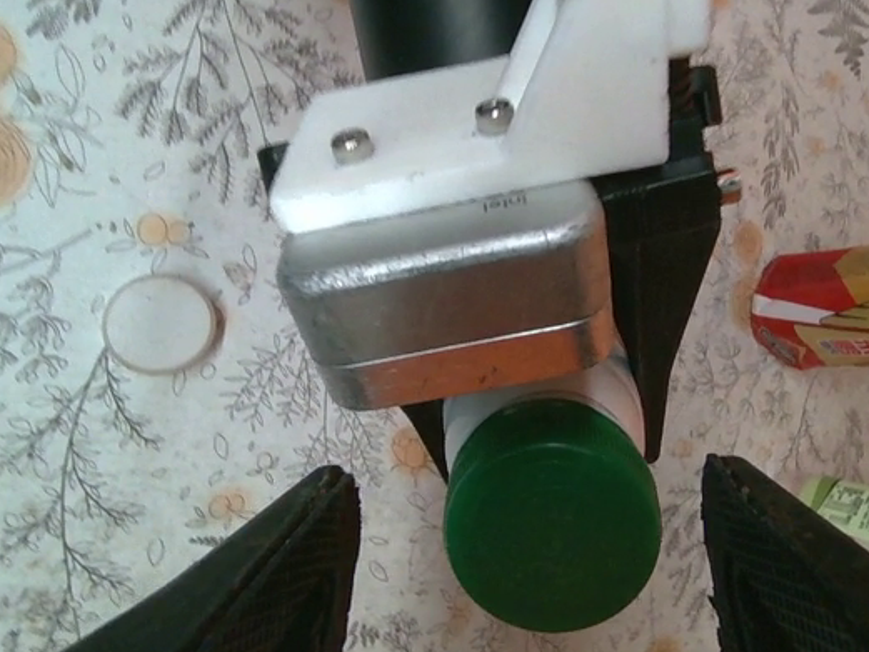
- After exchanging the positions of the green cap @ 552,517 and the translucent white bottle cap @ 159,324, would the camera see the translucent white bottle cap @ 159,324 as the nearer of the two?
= yes
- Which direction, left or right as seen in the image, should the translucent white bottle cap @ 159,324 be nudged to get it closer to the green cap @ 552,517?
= right
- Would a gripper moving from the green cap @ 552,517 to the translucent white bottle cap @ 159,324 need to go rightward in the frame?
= no
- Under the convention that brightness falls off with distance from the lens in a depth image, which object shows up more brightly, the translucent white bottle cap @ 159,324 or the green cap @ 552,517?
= the green cap
